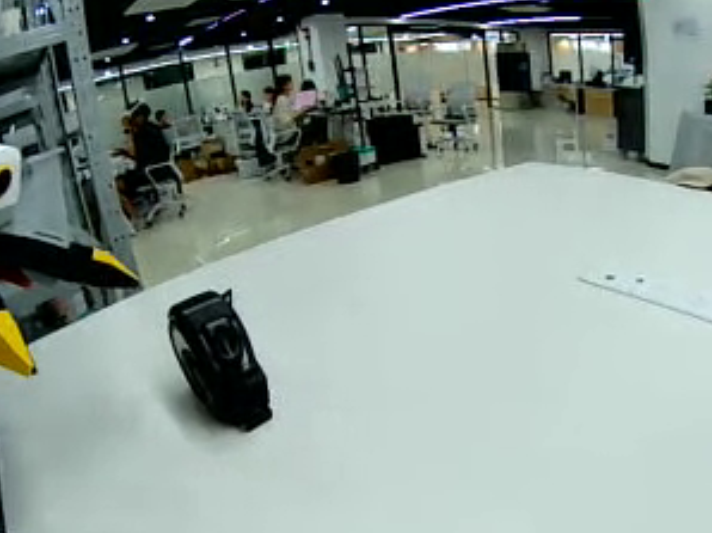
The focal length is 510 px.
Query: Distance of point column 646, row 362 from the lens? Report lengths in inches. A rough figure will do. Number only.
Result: 14
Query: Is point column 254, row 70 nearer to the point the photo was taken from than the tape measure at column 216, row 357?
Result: no
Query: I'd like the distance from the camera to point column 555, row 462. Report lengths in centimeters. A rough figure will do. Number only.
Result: 27
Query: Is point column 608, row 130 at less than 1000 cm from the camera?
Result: yes
